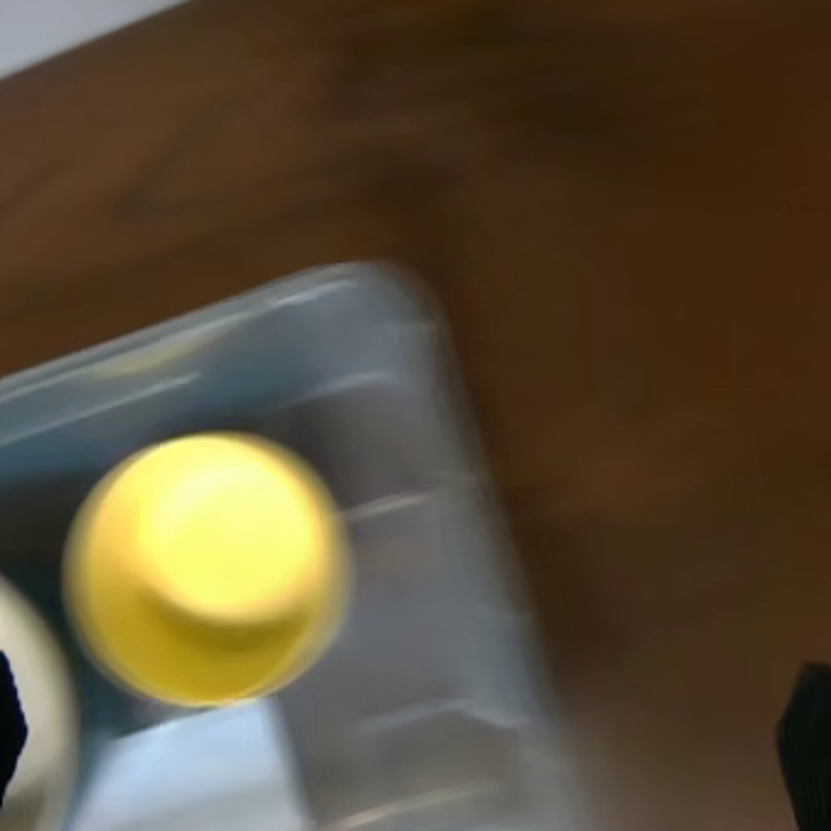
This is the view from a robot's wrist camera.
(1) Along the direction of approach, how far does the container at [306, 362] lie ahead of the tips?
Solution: ~28.3 cm
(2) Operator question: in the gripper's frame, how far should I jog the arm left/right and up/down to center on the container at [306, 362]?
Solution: 4.1 cm left and 5.6 cm down
